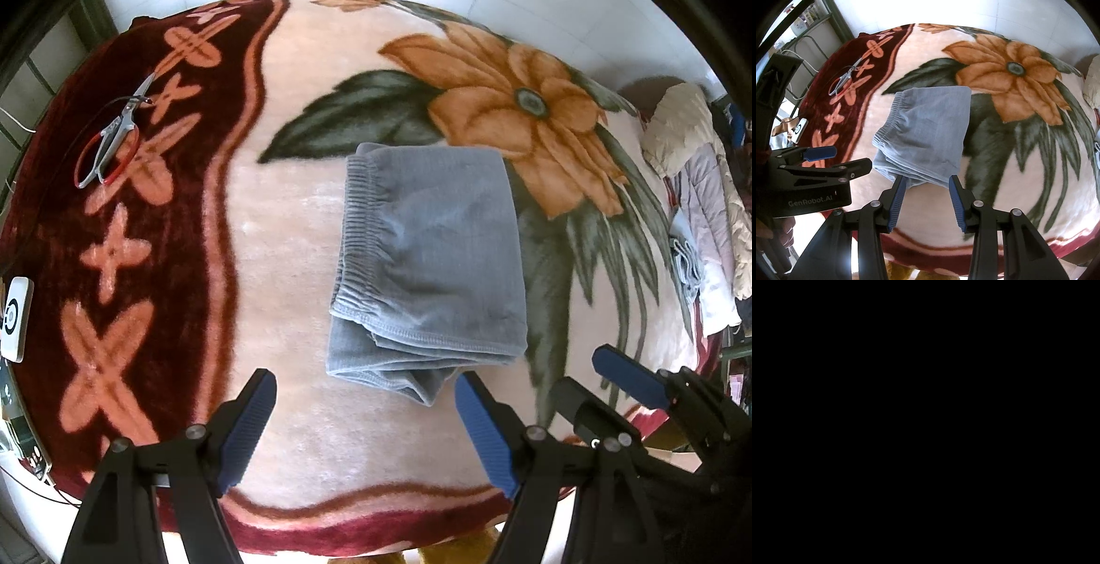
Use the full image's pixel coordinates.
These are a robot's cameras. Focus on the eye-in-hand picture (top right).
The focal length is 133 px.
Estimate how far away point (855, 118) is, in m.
0.327
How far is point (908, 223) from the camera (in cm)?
21.6
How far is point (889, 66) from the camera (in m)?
0.400
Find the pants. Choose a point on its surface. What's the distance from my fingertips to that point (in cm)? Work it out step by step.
Where the fingertips would meet: pixel (929, 180), depth ≈ 12.9 cm
Pants: pixel (925, 129), depth ≈ 24.1 cm
Ahead = object depth − fingertip depth = 24.1 − 12.9 = 11.2 cm
Right of the fingertips ≈ -0.5 cm
Down from the fingertips ≈ -6.3 cm
Straight-line distance = √(ahead² + right² + down²) = √(11.2² + (-0.5)² + (-6.3)²) = 12.9 cm
